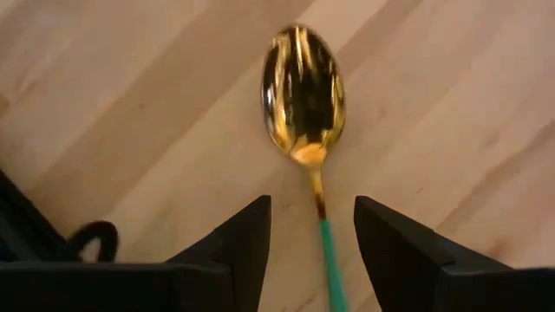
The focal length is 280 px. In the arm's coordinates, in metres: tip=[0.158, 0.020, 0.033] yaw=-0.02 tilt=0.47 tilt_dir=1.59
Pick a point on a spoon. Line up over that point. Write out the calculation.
Spoon: pixel (305, 95)
Spot straight below the gripper: (300, 203)
Offset right in the picture: about 0.002 m
Offset up in the picture: about 0.050 m
Picture right, in the arm's axes = (cos(yaw), sin(yaw)) = (cos(-0.02), sin(-0.02)) = (1.000, -0.020)
Picture up, in the arm's axes = (-sin(yaw), cos(yaw)) = (0.020, 1.000)
Move = offset right * picture right + offset up * picture up = 0.002 * (1.000, -0.020) + 0.050 * (0.020, 1.000) = (0.003, 0.050) m
Goal = tip + move = (0.158, 0.020) + (0.003, 0.050) = (0.161, 0.070) m
Length of the move = sqrt(0.003^2 + 0.050^2) = 0.050 m
Lined up already (within 0.02 m)? 0.050 >= 0.02, so no
